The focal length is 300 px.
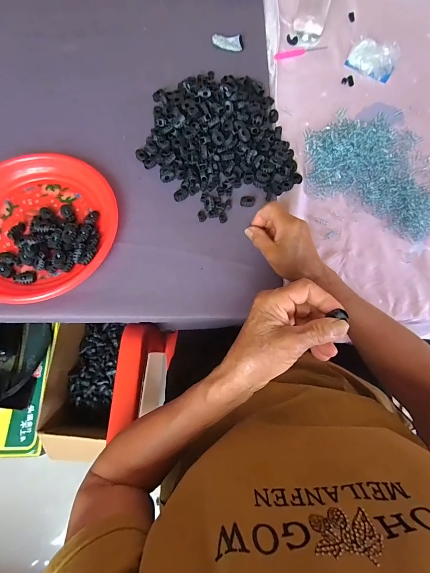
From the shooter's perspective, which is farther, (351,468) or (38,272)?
(38,272)

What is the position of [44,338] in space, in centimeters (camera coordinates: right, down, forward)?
(-46.5, 14.2, 82.9)

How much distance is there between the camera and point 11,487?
0.914 m

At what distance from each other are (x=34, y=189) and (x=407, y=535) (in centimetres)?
56.6

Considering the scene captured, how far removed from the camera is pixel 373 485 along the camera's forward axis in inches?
8.56

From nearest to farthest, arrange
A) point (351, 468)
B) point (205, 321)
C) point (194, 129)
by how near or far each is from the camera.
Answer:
point (351, 468), point (205, 321), point (194, 129)

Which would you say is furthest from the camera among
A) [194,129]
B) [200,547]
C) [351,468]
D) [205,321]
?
[194,129]

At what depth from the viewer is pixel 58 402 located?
755 millimetres

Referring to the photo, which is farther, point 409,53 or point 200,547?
point 409,53

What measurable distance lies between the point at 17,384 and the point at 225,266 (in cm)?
68.6

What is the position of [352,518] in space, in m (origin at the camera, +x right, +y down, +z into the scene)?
(0.088, 0.148, 0.194)

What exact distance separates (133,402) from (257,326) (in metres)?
0.236

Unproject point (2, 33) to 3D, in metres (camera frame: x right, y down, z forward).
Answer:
(-0.409, -0.487, 0.585)

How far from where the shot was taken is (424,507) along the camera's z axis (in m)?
0.199

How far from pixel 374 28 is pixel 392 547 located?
824mm

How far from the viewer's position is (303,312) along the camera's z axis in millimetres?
290

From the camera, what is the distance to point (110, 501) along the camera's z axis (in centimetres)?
26.0

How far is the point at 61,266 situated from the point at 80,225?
0.063 m

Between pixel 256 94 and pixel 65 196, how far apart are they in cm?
36.3

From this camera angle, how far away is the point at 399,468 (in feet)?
0.762

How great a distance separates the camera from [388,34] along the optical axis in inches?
23.70

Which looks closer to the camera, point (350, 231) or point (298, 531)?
point (298, 531)

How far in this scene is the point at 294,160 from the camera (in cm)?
49.3
